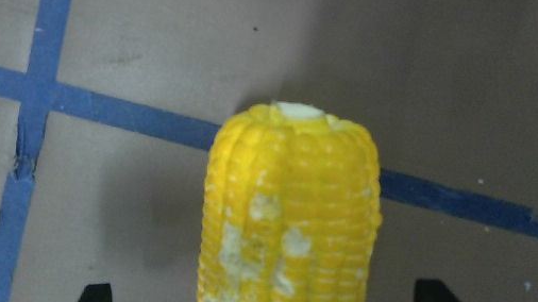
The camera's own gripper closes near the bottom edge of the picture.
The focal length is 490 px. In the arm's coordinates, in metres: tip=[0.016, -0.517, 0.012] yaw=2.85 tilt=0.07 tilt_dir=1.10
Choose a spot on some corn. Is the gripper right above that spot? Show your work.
Corn: at (292, 218)
Going straight down, the gripper lands at: (258, 293)
Offset right in the picture ≈ 0.007 m
Offset up in the picture ≈ 0.036 m
Picture right, in the arm's axes = (cos(yaw), sin(yaw)) = (cos(2.85), sin(2.85)) = (-0.958, 0.287)
Picture up, in the arm's axes = (-sin(yaw), cos(yaw)) = (-0.287, -0.958)
Move = offset right × picture right + offset up × picture up = 0.007 × (-0.958, 0.287) + 0.036 × (-0.287, -0.958) = (-0.017, -0.032) m
New position = tip + move = (0.016, -0.517) + (-0.017, -0.032) = (-0.001, -0.549) m
Distance to move = √((-0.017)² + (-0.032)²) = 0.036 m
Lined up (within 0.02 m)? 0.036 ≥ 0.02, so no
